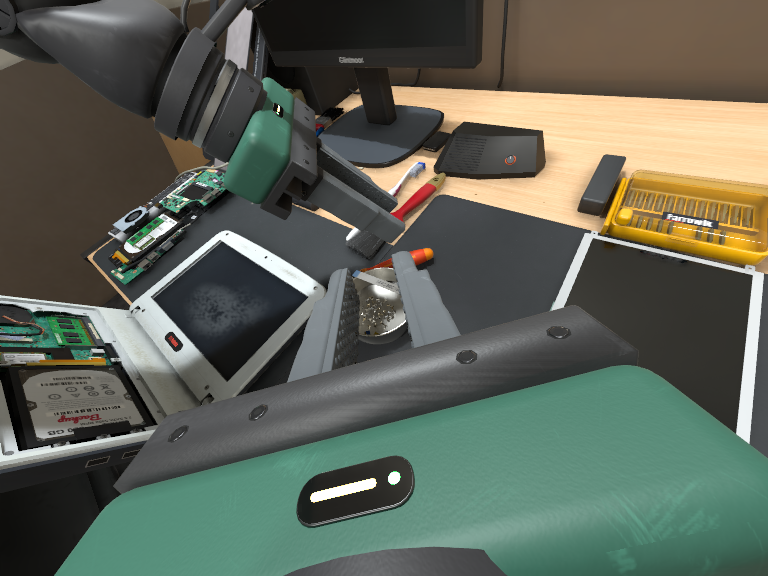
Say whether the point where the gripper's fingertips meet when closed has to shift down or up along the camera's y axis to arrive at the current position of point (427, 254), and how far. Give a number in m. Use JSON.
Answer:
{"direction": "up", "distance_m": 0.034}

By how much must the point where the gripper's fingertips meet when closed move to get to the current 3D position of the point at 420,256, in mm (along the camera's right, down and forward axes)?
(49, -32, 175)

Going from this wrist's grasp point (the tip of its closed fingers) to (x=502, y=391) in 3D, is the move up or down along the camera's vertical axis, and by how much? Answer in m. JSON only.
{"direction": "down", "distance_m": 0.026}

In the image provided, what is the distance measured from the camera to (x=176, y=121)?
0.186 meters

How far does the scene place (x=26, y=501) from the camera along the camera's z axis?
289 millimetres

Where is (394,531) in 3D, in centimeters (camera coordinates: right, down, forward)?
(0.1, 3.3, 4.1)

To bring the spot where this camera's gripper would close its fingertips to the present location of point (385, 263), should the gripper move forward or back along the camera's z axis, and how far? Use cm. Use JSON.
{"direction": "forward", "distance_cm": 18.2}

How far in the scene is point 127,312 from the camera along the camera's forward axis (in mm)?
431

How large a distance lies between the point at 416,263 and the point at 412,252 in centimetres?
1.4

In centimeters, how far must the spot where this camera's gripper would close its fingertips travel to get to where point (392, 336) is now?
13.8

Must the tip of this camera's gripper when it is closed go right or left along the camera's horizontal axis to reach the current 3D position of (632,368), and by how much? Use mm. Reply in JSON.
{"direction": "right", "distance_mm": 49}

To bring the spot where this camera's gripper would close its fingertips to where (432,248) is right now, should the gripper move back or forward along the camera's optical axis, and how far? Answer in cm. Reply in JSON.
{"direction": "forward", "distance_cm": 20.0}

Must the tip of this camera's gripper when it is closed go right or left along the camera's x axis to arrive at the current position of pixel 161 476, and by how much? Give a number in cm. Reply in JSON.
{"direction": "left", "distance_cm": 4.1}

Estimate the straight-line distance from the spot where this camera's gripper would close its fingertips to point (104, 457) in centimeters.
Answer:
25.3

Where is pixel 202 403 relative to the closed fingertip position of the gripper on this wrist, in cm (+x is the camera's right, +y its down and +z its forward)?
(-18.6, 12.8, 13.0)

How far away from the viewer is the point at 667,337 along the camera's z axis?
10.17 inches

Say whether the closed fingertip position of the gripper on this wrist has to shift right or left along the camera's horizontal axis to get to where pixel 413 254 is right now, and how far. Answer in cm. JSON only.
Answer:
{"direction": "right", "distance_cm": 4.1}

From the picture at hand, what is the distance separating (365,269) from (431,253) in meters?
0.083

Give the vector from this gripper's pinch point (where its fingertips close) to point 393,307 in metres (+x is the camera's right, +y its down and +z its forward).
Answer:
(0.016, 0.028, 0.160)
